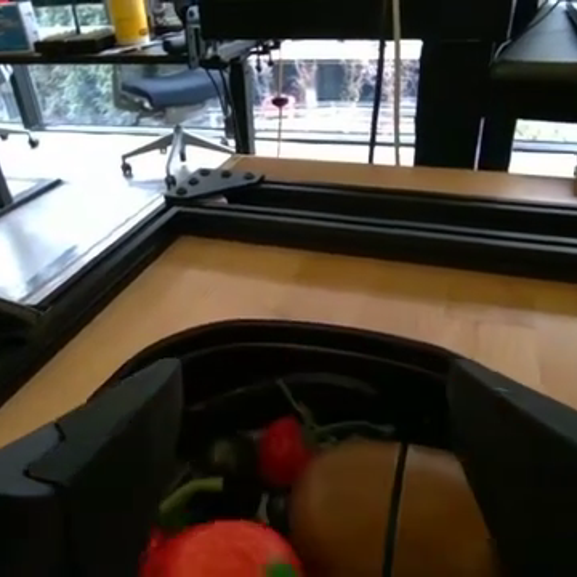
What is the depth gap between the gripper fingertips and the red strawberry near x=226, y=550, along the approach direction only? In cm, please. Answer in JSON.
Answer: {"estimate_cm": 1.3}
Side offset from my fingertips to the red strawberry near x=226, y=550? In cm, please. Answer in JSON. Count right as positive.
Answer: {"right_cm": -2.2}
